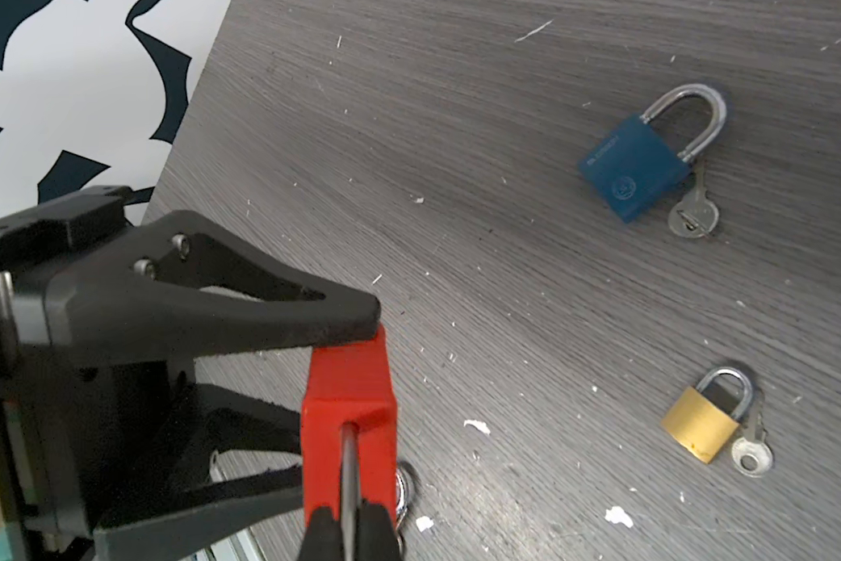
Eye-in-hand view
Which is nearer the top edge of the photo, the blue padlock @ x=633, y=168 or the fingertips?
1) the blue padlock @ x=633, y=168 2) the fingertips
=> 1
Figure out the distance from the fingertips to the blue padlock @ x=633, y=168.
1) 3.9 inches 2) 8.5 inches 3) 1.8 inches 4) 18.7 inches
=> 2
